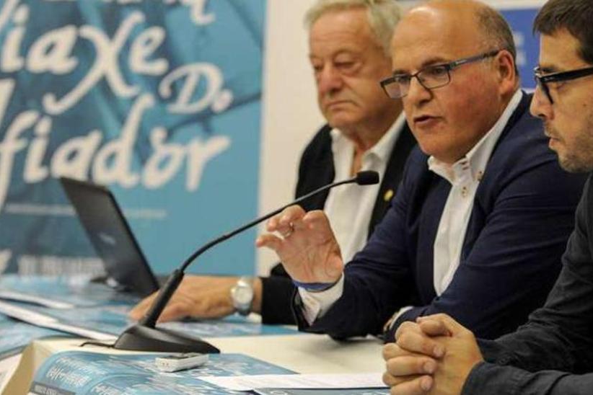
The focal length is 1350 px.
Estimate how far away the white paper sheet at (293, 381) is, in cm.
214.5
